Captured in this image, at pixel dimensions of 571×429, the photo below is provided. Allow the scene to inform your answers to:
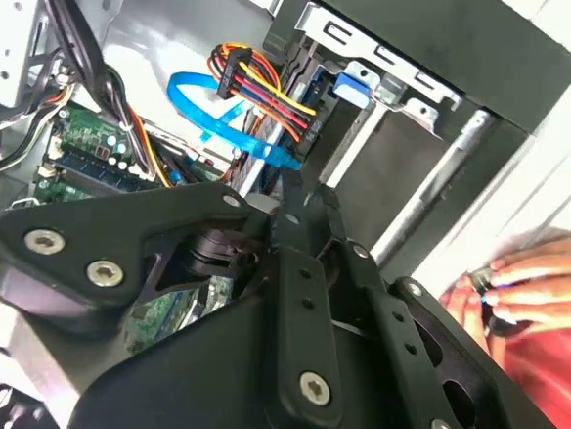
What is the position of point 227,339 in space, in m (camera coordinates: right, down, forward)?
(-0.011, 0.023, 0.072)

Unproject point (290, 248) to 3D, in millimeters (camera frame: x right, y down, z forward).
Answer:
(1, 8, 97)

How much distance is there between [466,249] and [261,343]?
410 millimetres

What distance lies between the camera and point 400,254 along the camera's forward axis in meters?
0.211

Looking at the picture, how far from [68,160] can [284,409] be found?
1.074ft

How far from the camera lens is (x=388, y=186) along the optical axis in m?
0.273

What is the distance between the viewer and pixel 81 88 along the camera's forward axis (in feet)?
1.028

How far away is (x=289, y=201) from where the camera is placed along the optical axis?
128 millimetres

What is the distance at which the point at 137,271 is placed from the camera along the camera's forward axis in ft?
0.234

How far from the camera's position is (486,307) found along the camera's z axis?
425mm

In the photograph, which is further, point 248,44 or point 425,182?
point 248,44

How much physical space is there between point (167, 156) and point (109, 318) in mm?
239

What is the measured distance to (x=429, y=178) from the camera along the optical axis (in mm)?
199

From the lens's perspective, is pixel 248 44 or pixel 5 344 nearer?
pixel 5 344

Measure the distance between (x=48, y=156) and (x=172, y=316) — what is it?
189mm

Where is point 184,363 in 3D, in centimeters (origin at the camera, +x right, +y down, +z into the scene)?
(-1.7, 2.5, 6.4)

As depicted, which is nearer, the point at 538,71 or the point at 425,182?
the point at 538,71

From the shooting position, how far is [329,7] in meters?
0.158

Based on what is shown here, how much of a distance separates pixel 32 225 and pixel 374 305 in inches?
2.94

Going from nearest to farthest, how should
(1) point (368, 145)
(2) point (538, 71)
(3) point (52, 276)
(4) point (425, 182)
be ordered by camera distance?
(3) point (52, 276)
(2) point (538, 71)
(4) point (425, 182)
(1) point (368, 145)

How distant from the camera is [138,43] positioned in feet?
1.024

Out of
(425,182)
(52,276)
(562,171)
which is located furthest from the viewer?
(562,171)

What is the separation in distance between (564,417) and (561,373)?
0.189 feet
